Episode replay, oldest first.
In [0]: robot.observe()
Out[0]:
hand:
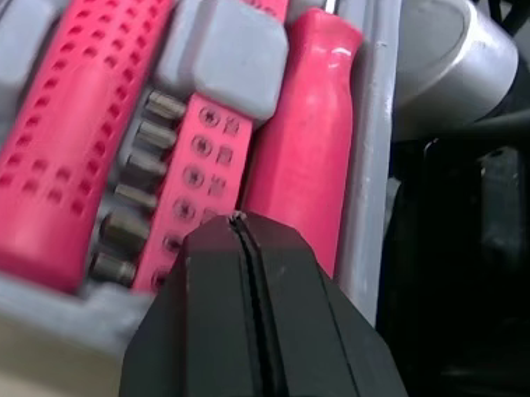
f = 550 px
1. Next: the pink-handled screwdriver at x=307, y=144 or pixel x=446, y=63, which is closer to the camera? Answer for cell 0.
pink-handled screwdriver at x=307, y=144
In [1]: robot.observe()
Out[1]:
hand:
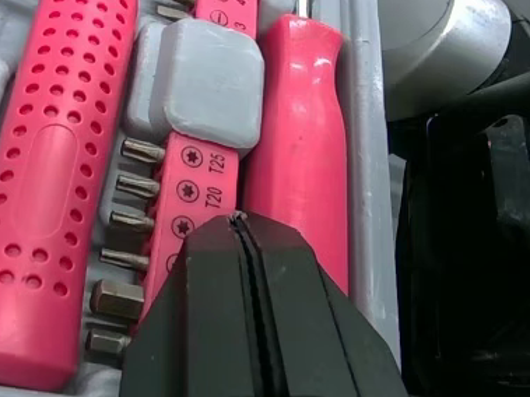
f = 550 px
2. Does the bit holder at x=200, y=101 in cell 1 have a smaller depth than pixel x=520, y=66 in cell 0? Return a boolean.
True
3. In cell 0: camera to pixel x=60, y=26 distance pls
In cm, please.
10.8
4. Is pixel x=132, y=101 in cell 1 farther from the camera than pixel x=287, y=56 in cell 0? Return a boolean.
False
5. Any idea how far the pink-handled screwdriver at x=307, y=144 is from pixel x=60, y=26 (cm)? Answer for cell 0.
5.8
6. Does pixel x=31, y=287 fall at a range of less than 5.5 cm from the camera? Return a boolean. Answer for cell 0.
False
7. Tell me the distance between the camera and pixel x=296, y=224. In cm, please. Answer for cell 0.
11.5
